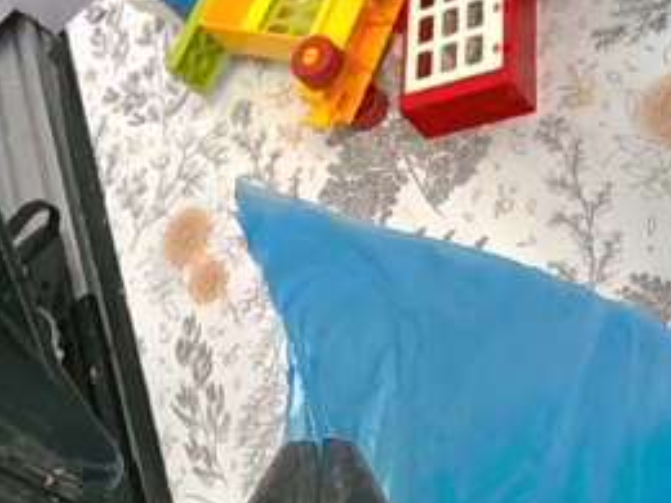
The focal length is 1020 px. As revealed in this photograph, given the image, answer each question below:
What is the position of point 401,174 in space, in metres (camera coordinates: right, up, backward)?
(0.036, 0.041, -0.559)

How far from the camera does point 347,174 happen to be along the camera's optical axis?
1.904ft

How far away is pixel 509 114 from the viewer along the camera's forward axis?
530 mm

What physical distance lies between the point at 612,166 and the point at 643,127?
0.023 metres

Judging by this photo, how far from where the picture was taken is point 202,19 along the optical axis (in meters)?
0.627

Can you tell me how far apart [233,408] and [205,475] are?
0.132 ft

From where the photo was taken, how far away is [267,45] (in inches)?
24.22

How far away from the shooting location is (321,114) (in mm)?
565

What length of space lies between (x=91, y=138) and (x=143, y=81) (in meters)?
0.055

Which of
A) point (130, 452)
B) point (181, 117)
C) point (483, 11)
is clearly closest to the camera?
point (483, 11)

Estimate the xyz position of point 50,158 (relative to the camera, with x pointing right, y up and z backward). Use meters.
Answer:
(-0.209, 0.067, -0.750)

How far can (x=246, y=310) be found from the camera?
584 mm

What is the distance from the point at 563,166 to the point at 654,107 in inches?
1.97

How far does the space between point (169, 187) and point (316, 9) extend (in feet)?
0.481

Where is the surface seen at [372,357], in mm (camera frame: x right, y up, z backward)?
(6, -17, -162)

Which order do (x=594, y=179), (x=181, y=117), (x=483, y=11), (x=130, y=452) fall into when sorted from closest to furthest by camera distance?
(x=594, y=179), (x=483, y=11), (x=130, y=452), (x=181, y=117)

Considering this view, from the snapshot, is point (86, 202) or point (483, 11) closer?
point (483, 11)

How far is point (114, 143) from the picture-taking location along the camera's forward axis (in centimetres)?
71.0

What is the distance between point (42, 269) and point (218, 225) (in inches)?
6.08

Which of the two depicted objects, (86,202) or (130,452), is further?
(86,202)

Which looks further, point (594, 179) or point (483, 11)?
point (483, 11)

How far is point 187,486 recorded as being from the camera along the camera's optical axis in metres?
0.559

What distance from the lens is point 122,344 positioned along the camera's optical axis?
0.631 metres
